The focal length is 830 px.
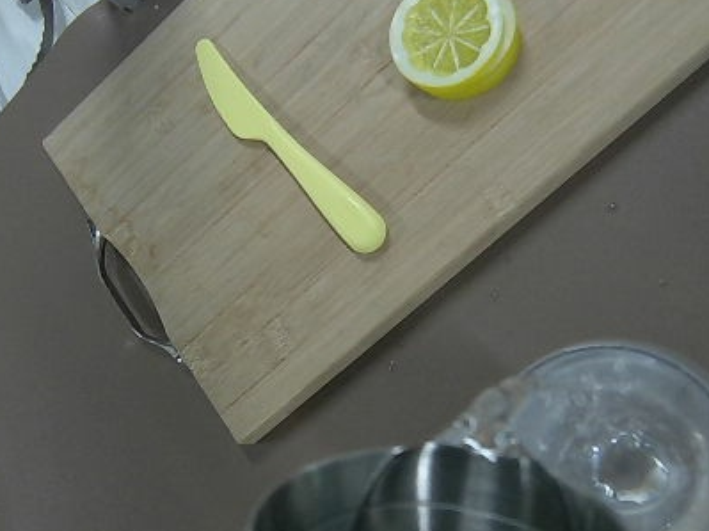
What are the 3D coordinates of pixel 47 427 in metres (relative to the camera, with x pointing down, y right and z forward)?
(0.099, -0.188, 0.498)

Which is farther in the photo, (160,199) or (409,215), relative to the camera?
(160,199)

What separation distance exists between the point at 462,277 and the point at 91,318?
0.757ft

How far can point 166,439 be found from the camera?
46.6 centimetres

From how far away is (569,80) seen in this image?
41.2cm

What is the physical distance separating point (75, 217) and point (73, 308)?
5.8 cm

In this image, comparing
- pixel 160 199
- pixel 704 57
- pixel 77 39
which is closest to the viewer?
pixel 704 57

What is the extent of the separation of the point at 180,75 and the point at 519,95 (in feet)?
0.66

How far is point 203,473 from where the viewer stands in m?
0.45

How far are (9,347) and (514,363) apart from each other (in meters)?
0.32

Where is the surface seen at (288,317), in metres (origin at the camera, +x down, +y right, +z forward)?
(0.027, -0.035, 0.437)

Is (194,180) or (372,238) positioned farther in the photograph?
(194,180)

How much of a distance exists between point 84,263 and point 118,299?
0.04 meters

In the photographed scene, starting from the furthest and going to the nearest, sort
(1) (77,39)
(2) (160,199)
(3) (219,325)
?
(1) (77,39), (2) (160,199), (3) (219,325)

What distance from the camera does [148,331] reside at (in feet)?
1.59

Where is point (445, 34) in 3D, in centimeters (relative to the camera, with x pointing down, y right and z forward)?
(-11.4, 4.5, 41.8)

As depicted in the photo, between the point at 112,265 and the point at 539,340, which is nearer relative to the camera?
the point at 539,340

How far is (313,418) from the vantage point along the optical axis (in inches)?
17.24

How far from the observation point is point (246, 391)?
437mm

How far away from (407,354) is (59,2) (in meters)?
0.47

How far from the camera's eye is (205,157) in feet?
1.56

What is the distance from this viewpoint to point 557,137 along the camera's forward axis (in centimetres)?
40.8

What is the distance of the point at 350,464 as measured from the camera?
0.777 ft
